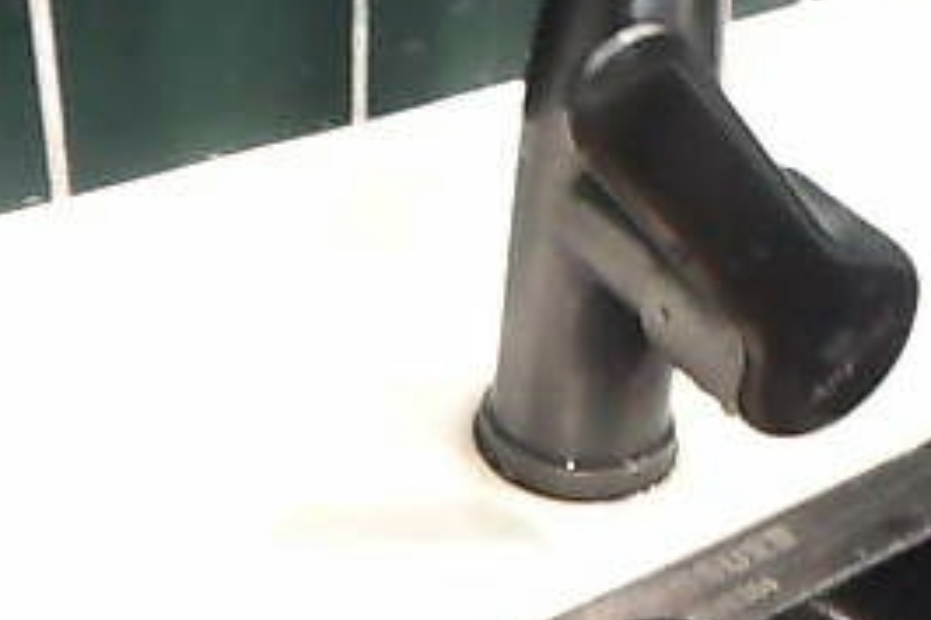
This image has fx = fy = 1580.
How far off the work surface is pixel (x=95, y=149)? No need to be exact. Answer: 0.06 m
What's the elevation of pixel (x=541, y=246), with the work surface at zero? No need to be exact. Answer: 0.06 m
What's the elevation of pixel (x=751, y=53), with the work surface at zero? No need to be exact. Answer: 0.05 m
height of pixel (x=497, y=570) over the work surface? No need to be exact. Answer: 0.00 m
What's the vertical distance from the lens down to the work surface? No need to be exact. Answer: 0.23 m
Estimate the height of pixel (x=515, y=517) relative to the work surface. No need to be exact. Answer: 0.00 m
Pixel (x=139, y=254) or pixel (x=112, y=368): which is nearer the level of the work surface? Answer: pixel (x=112, y=368)
